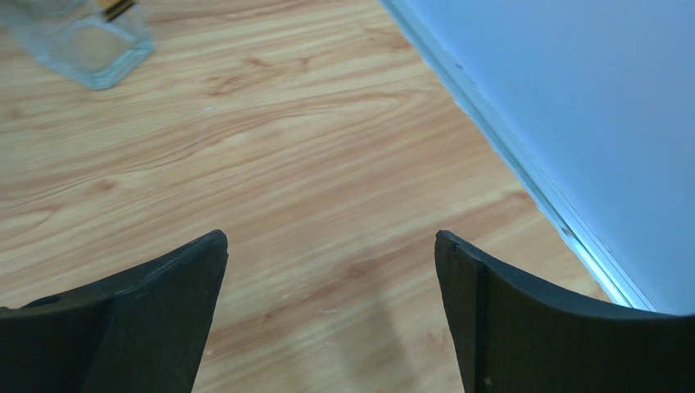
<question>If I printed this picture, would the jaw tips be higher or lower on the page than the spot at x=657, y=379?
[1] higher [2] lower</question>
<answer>[1] higher</answer>
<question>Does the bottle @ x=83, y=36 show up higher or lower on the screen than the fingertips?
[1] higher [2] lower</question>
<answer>[1] higher</answer>
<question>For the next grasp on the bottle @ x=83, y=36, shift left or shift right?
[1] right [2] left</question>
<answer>[2] left</answer>
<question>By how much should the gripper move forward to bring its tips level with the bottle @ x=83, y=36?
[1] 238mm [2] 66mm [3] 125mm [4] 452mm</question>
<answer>[3] 125mm</answer>
